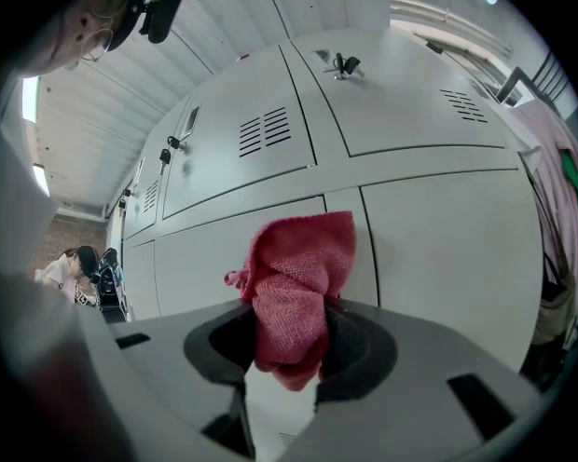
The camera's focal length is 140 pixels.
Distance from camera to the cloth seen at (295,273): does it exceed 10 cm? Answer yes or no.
no
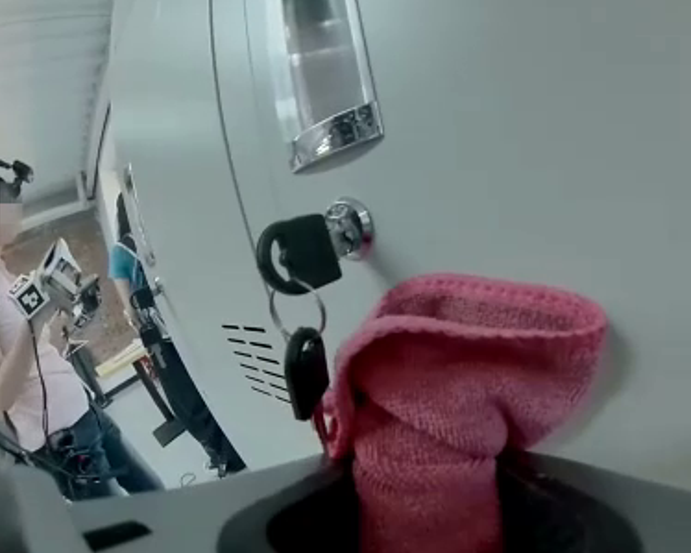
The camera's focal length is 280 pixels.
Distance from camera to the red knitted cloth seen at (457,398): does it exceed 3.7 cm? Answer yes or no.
yes
